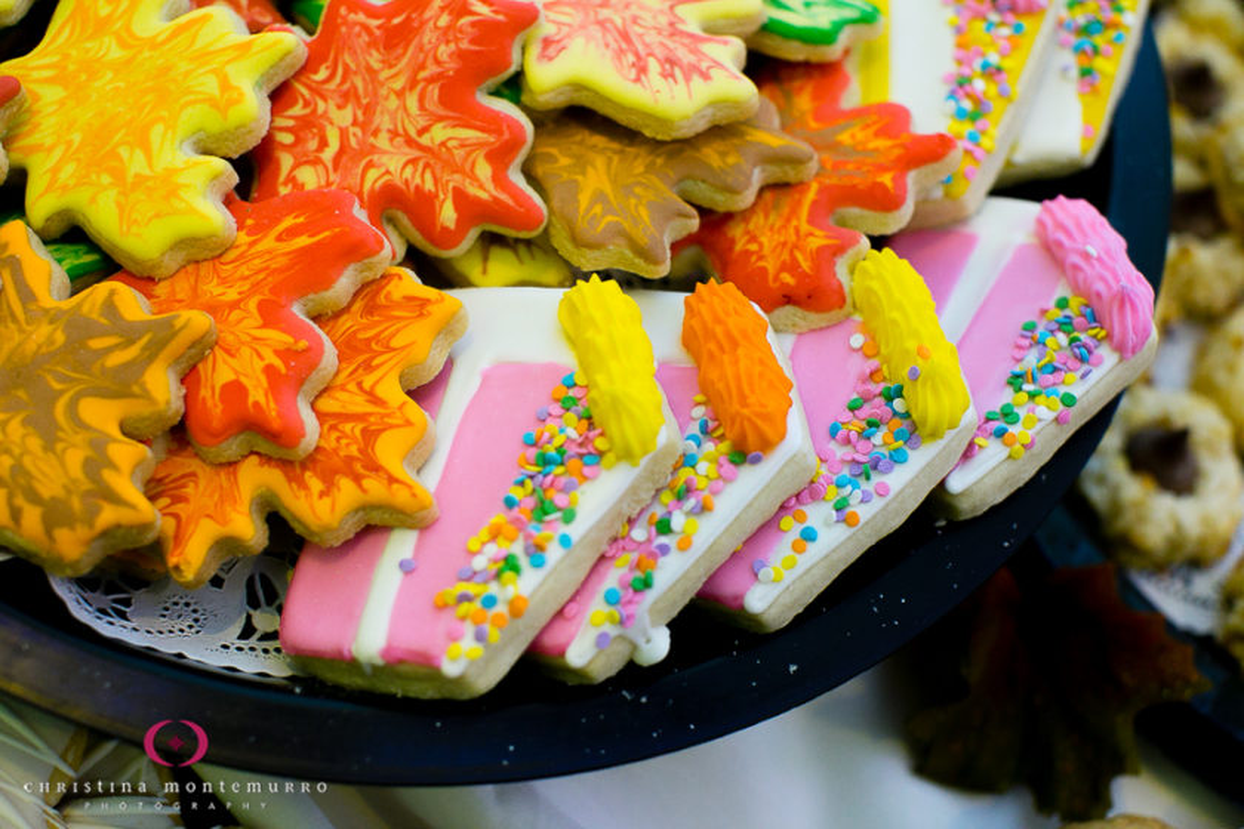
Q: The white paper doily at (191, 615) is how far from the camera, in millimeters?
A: about 308 millimeters
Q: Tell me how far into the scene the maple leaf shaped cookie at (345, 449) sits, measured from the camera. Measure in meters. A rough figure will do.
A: about 0.30 meters
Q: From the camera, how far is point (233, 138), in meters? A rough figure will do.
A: about 0.31 meters
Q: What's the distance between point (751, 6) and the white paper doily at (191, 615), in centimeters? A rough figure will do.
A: about 16 centimeters
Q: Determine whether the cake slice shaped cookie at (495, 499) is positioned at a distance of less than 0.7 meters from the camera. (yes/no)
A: yes
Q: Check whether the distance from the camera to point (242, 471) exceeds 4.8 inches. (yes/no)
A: yes
